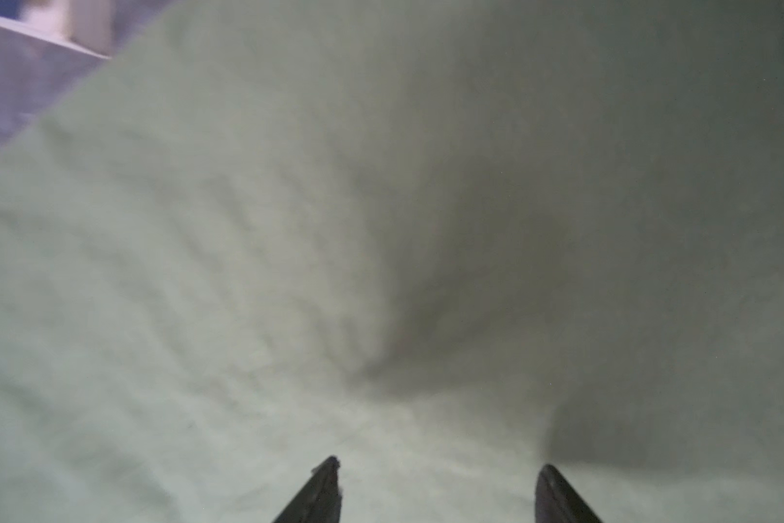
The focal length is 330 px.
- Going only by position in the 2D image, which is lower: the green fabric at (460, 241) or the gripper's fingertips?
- The gripper's fingertips
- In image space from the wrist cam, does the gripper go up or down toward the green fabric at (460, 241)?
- Up
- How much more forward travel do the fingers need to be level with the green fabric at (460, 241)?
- 3.5 cm
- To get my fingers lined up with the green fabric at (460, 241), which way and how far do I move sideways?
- Right: 0.8 cm
